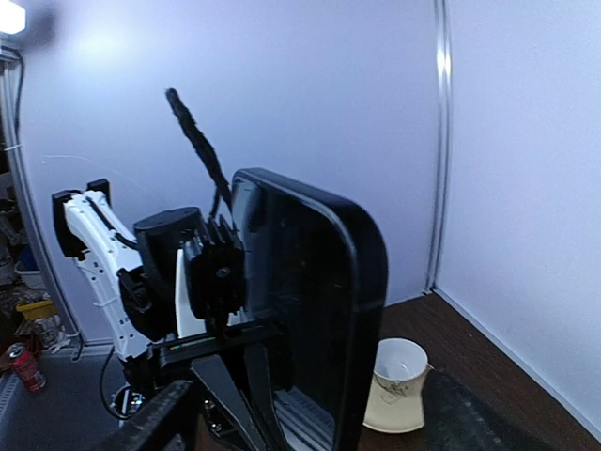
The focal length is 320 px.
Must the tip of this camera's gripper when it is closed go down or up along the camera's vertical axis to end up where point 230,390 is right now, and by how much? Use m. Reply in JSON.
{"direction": "down", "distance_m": 0.029}

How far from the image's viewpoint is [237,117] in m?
0.61

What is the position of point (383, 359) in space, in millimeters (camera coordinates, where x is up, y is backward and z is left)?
(-272, -586, -157)

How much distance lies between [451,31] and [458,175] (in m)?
0.38

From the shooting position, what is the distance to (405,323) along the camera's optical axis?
0.75m

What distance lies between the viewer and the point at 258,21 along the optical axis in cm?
55.4

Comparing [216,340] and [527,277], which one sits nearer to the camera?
[216,340]

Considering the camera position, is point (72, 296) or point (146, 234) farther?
point (72, 296)

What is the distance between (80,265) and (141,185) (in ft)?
0.75

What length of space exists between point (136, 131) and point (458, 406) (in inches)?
26.03

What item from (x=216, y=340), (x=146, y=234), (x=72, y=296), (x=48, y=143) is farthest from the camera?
(x=72, y=296)

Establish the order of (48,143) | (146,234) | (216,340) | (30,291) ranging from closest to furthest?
1. (216,340)
2. (146,234)
3. (48,143)
4. (30,291)

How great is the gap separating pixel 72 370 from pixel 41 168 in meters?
0.48

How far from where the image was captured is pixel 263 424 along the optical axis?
5.19 inches

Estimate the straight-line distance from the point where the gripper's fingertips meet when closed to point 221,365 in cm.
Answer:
8.3

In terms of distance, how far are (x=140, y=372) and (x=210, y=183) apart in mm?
397

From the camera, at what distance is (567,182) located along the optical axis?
44.8 centimetres

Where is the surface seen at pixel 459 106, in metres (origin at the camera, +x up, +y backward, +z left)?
(0.294, -0.702, -0.389)

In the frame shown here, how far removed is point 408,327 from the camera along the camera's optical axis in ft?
2.39

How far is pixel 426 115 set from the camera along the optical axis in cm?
73.9

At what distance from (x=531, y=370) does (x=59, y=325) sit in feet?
3.96

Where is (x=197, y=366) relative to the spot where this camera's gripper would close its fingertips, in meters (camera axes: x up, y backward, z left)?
(-0.023, -0.061, 0.060)

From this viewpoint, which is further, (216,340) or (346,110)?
(346,110)

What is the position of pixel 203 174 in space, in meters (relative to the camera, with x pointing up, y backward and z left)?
(0.101, -0.632, 0.210)

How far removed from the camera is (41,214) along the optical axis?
0.54m

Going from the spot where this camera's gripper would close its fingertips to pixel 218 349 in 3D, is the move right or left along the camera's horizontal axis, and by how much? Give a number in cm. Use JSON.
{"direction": "left", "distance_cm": 5.1}

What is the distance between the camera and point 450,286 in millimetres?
835
